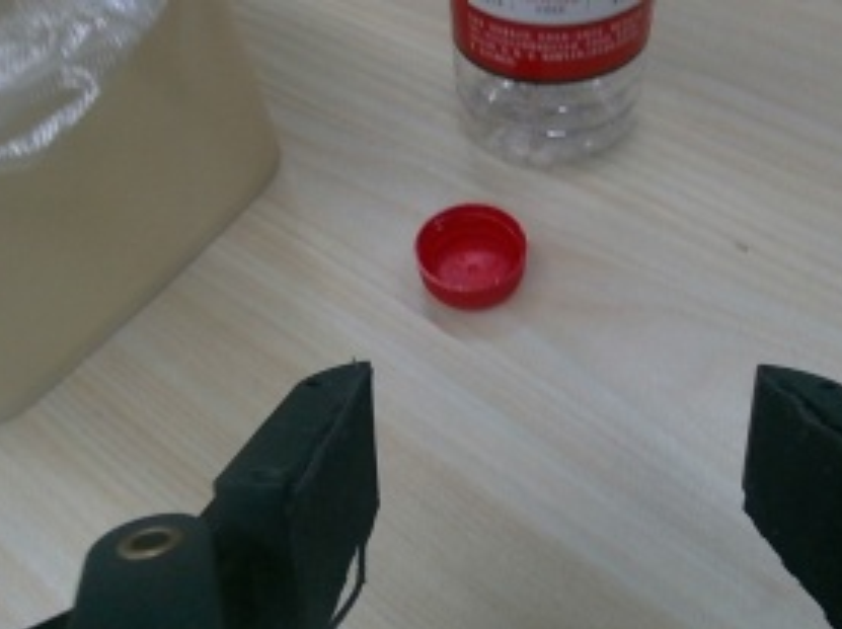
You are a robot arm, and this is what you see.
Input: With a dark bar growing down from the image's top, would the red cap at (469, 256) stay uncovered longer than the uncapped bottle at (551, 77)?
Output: yes
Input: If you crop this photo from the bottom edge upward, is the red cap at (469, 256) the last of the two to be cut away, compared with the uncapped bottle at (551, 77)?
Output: no
